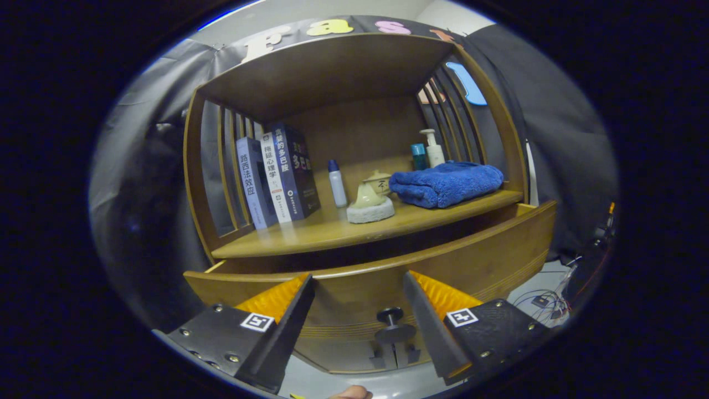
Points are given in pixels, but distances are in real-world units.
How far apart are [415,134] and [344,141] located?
8.98 inches

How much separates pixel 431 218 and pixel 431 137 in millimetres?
342

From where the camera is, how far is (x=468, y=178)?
0.764 ft

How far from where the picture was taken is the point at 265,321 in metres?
0.06

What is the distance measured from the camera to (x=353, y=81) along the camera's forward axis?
1.209ft

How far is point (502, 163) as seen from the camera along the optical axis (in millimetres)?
575

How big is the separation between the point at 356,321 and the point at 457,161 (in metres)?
0.45

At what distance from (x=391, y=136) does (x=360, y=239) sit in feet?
1.46

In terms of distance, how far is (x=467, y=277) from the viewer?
15.2cm

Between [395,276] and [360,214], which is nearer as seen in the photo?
[395,276]

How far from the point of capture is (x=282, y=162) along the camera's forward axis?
38.3 centimetres

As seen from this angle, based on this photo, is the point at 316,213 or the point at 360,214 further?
the point at 316,213

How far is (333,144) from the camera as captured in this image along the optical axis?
0.53 metres

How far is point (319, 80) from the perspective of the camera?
0.33m

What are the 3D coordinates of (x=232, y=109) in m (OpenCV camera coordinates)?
(-0.328, -0.291, 0.319)

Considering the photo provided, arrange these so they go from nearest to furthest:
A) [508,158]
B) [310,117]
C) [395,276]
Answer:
[395,276], [508,158], [310,117]

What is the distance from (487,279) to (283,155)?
0.46 metres

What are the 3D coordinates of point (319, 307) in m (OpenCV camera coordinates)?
(-0.038, 0.114, 0.150)

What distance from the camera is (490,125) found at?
54.3cm

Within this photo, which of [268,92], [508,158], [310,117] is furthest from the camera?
[310,117]

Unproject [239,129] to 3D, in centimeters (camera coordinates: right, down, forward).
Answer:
(-31.2, -23.2, 35.9)

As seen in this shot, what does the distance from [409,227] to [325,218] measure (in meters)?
0.19

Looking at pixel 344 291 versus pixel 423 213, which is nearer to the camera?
pixel 344 291
